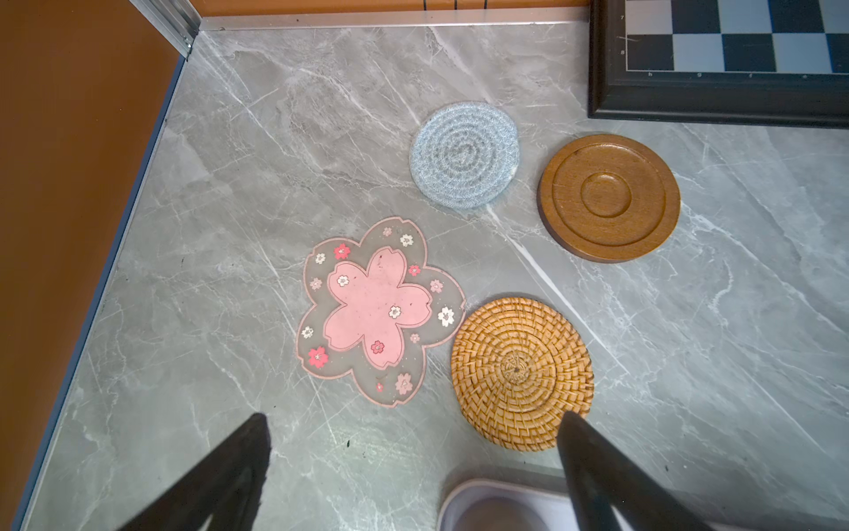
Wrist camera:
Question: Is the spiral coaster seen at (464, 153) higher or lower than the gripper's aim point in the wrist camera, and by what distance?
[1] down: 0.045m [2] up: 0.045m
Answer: 2

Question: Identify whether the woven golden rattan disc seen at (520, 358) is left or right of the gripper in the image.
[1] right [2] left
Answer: 1

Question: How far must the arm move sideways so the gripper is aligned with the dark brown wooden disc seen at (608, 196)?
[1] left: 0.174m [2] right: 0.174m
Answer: 2

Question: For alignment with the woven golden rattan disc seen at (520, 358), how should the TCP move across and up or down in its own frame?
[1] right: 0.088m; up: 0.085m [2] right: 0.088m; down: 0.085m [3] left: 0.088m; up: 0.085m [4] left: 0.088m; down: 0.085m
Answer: 2

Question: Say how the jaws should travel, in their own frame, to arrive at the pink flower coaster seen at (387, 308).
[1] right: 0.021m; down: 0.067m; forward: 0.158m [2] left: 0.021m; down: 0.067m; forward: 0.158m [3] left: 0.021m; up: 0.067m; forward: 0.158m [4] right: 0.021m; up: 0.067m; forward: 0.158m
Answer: 2

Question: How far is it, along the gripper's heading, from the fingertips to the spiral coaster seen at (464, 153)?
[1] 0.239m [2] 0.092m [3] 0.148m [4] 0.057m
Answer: 1

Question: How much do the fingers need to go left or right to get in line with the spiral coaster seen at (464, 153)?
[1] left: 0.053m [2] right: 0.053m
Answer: 2

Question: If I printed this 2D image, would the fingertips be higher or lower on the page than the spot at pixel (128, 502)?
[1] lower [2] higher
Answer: 2

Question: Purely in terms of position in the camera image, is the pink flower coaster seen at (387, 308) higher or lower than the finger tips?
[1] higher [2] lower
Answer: 1

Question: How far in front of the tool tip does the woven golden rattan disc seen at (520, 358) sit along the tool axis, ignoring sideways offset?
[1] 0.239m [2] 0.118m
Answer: 2

